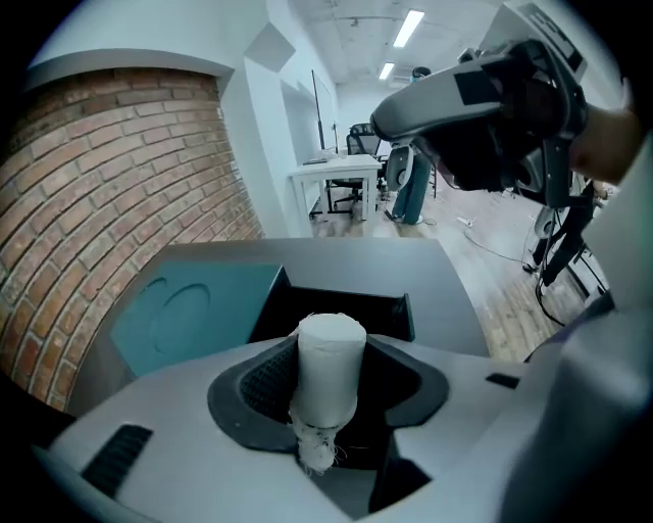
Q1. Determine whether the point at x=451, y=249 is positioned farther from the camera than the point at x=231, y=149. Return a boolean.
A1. true

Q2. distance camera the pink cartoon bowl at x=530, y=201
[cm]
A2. not found

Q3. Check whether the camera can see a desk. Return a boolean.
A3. true

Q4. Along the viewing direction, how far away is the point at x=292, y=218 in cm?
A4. 104.5 cm

